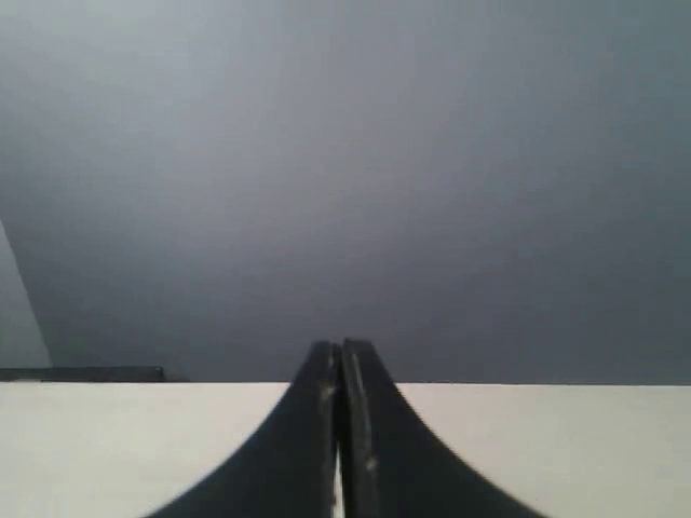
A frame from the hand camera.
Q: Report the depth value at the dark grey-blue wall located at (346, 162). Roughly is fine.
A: 0.81 m.
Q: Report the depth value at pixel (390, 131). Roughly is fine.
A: 0.78 m.
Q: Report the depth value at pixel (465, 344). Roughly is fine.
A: 0.89 m.
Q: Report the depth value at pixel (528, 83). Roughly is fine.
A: 0.73 m.
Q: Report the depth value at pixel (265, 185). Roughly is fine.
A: 0.84 m.
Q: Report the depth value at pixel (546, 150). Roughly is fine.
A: 0.75 m.
